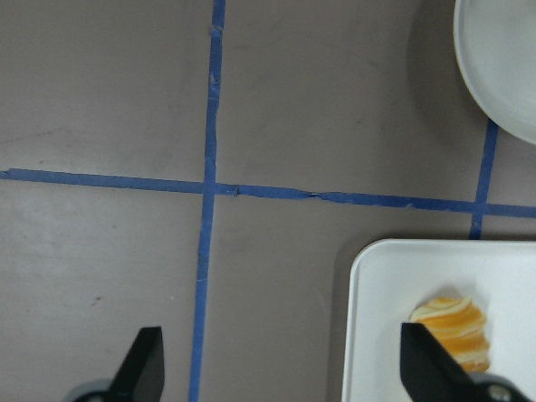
1. Need the left-right offset of the plate near x=397, y=274 wrt the fingertips. Give it in centimeters.
12.1cm right
2. distance from camera to the plate near x=397, y=274 in centimeters?
37.6cm
